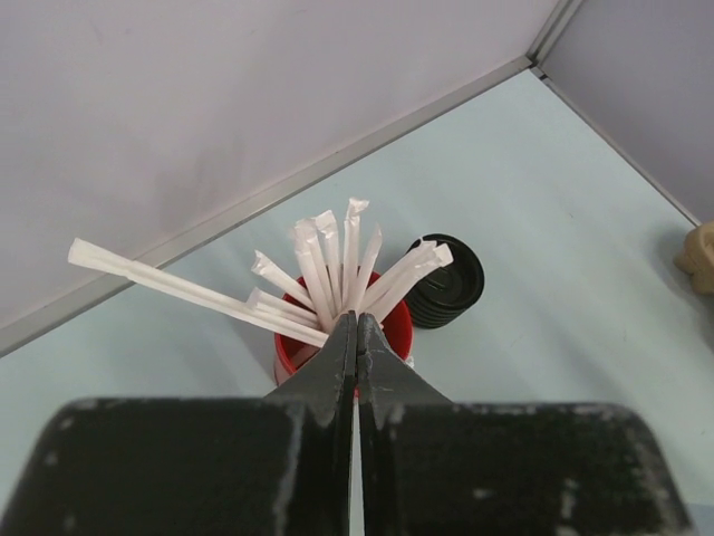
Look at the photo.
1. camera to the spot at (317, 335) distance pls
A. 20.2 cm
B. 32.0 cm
B
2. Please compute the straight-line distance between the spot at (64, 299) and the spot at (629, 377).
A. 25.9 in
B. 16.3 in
A
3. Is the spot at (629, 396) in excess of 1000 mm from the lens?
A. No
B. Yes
A
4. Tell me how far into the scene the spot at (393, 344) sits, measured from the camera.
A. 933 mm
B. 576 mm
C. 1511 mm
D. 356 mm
D
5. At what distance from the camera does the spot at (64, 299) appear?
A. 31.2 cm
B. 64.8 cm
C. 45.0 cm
C
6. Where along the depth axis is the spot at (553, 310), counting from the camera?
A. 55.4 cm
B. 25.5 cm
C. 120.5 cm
A
